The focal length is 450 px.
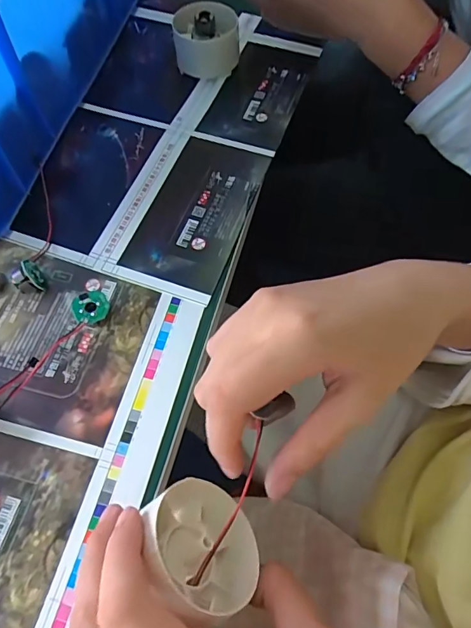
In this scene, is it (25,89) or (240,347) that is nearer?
(240,347)

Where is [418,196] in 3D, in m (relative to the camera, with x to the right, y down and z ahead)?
(0.199, -0.128, 0.486)

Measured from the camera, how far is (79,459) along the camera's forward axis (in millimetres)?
233

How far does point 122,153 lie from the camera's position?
32.7cm

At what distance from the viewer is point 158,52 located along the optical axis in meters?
0.386

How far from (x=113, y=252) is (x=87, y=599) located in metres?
0.192

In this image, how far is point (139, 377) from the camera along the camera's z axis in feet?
0.829

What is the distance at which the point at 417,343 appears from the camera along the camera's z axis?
0.681 ft

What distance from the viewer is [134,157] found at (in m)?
0.326

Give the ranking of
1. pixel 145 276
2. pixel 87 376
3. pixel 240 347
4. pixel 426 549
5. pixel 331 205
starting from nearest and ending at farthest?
pixel 240 347 → pixel 87 376 → pixel 145 276 → pixel 426 549 → pixel 331 205

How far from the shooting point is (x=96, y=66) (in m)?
0.369

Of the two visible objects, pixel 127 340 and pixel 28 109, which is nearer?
pixel 127 340

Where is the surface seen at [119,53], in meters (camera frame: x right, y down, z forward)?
(-0.102, -0.228, 0.386)

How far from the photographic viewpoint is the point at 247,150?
0.328m

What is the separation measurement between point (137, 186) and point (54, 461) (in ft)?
0.611

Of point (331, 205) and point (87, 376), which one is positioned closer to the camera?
point (87, 376)

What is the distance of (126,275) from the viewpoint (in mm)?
281

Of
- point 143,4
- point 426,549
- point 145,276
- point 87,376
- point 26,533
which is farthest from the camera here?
point 143,4

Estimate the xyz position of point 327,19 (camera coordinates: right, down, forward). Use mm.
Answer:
(73, -234, 350)

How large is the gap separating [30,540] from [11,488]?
2.7 cm

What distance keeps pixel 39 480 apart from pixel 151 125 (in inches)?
10.13

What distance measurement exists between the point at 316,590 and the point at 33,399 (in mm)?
234

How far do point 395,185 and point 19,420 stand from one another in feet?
1.384
